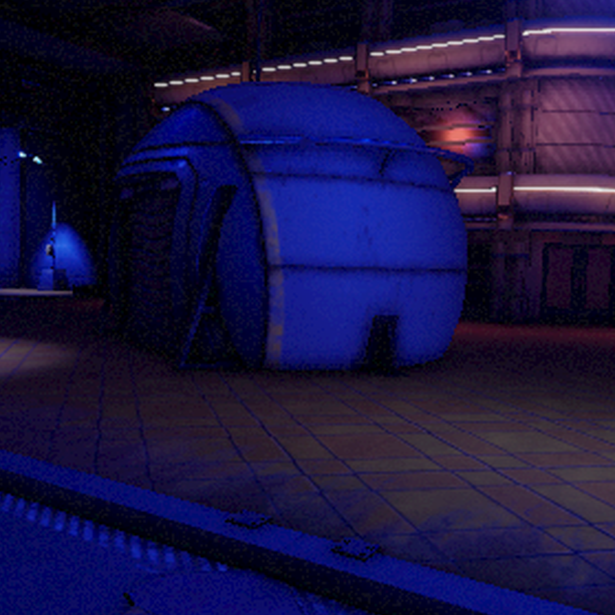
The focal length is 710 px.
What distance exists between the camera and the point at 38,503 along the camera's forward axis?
5387mm

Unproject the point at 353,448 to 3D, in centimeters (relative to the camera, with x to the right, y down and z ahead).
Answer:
(43, 139, 707)

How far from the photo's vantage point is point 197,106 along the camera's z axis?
42.4ft

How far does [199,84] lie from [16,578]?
25997 millimetres

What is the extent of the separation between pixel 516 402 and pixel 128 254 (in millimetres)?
8837

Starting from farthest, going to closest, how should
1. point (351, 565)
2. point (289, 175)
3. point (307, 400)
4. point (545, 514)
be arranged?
point (289, 175) → point (307, 400) → point (545, 514) → point (351, 565)

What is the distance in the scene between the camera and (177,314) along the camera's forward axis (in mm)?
11782

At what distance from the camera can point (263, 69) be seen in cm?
2635

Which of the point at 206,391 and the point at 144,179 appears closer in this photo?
the point at 206,391

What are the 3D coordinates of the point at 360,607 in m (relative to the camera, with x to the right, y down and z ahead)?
(0.28, 1.70, 4.08)

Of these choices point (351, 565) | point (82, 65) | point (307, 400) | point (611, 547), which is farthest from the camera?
point (82, 65)

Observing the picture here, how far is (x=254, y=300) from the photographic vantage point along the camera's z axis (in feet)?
37.3

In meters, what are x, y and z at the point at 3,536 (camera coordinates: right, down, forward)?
(-2.10, 1.57, 4.73)

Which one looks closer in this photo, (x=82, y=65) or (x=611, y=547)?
(x=611, y=547)

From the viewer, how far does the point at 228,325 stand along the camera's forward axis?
11.5 metres

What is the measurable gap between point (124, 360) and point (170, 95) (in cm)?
1937

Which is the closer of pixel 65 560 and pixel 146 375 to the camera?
pixel 65 560

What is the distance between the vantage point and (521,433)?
8.06 meters

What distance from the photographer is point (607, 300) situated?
24.0 metres

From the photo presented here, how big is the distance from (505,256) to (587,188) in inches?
124

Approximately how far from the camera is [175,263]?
11.7 m

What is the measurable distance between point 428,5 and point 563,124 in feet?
20.6

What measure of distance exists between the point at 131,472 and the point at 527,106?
20147mm
